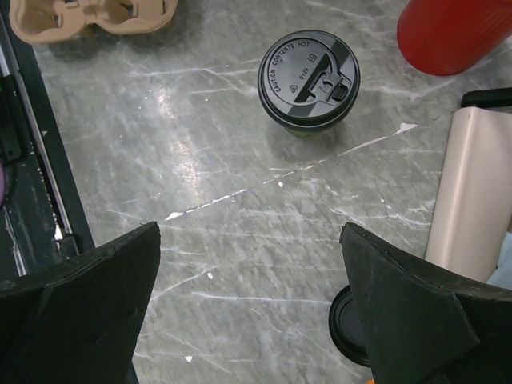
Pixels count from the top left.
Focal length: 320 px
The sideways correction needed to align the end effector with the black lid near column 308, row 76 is 44 mm right.
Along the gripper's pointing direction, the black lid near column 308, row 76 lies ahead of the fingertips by 167 mm.
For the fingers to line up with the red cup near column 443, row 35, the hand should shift 181 mm right.
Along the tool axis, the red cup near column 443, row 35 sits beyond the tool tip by 231 mm.
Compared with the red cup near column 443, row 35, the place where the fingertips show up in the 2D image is lower.
